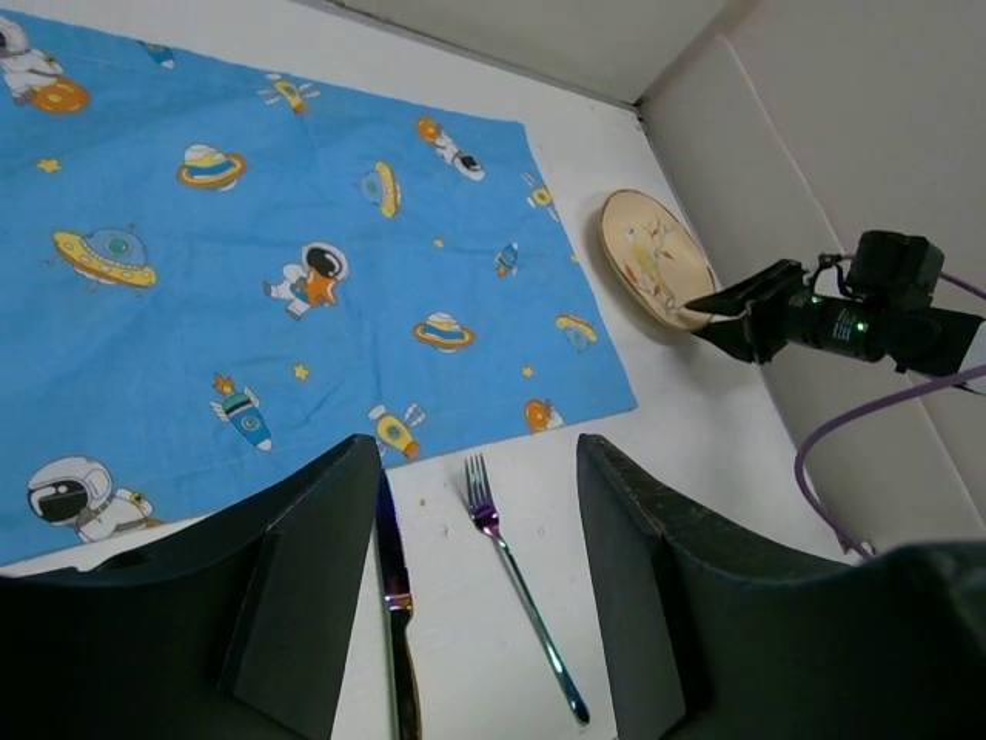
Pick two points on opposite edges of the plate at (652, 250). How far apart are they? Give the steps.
True span ≈ 19.4 cm
Edge pixels: (610, 197), (705, 324)
Span in pixels = √((705 - 610)² + (324 - 197)²) = 159 px
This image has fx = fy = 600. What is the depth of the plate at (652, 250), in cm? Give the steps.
Depth = focal length × true span / span in pixels = 600 × 19.4 / 159 = 73.2 cm
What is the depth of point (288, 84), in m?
0.521
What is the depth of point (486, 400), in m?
0.506
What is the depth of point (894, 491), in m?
0.755
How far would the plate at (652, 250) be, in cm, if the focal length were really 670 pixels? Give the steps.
Depth = focal length × true span / span in pixels = 670 × 19.4 / 159 = 81.7 cm
